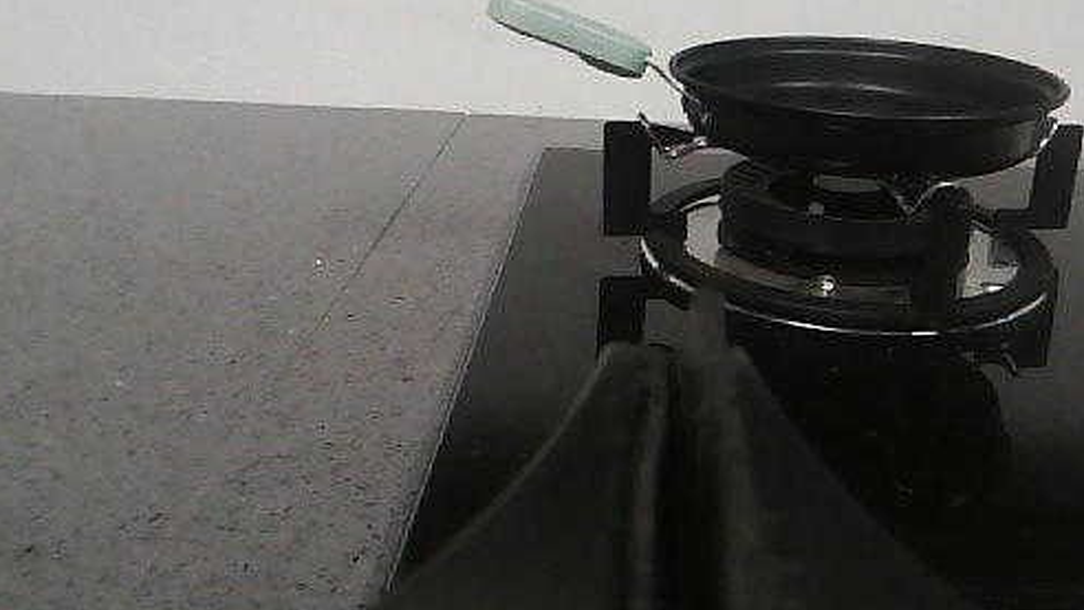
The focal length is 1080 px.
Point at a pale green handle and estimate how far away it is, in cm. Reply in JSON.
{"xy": [611, 49], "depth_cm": 41.9}
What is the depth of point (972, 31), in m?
0.74
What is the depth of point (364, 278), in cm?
44.9
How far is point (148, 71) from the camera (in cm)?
73.0
